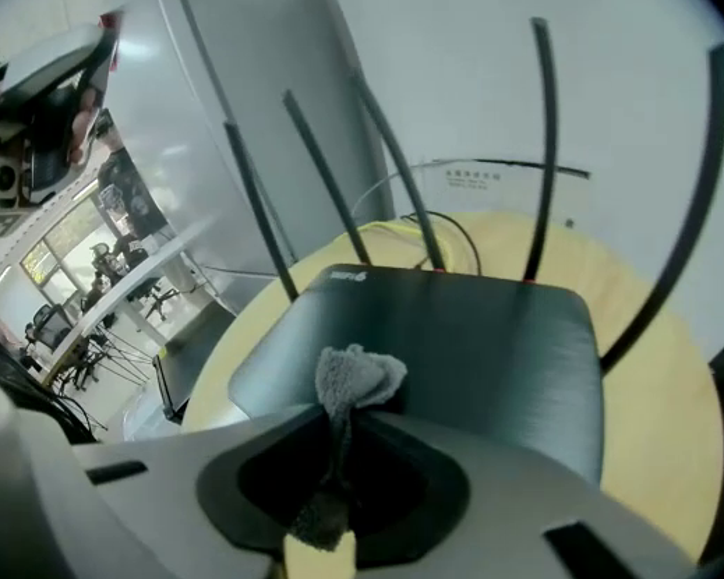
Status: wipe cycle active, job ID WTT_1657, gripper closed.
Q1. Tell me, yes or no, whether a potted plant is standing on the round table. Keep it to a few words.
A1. No, there isn't one.

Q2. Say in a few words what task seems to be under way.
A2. Wiping a router with a cloth

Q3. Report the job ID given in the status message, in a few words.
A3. WTT_1657

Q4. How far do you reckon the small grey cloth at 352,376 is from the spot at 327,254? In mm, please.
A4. 295

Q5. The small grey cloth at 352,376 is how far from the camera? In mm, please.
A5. 99

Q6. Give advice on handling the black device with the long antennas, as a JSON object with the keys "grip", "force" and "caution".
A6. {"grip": "hold the flat body by its sides", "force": "gentle", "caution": "avoid bending the antennas or pulling the cables"}

